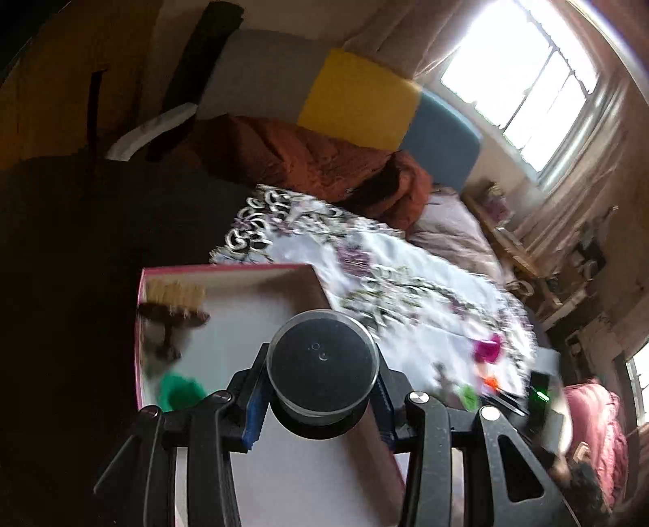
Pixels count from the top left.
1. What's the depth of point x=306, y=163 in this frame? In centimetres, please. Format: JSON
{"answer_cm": 60.2}
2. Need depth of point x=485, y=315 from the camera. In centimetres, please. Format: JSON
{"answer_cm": 45.0}
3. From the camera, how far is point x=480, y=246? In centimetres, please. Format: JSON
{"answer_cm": 65.2}
